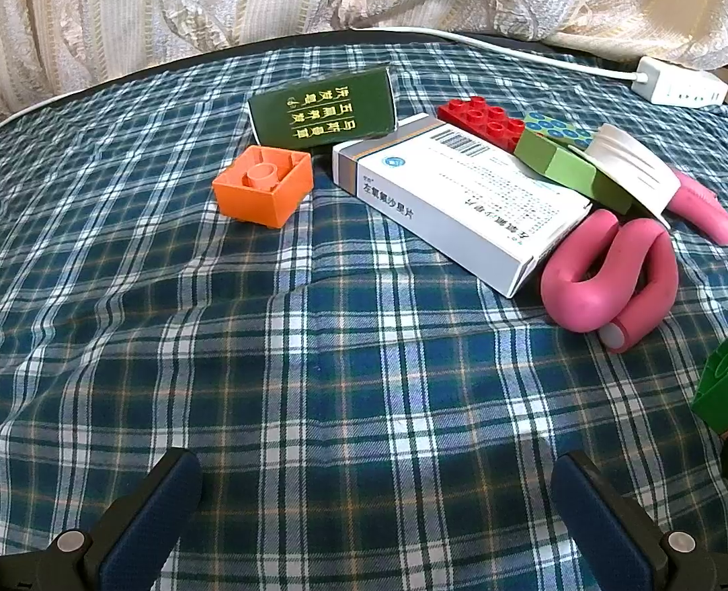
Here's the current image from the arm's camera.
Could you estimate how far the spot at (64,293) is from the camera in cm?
Roughly 15.7 centimetres.
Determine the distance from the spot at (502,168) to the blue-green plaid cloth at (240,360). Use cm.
It comes to 13.5 centimetres.
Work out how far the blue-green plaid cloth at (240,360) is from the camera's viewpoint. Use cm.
Roughly 13.5 centimetres.
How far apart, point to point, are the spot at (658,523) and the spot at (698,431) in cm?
Estimated: 4.4 centimetres.
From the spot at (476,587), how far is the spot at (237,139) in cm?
I'd say 24.5 centimetres.
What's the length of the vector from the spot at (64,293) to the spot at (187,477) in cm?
It comes to 12.0 centimetres.
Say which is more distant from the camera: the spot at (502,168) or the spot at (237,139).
Probably the spot at (237,139).
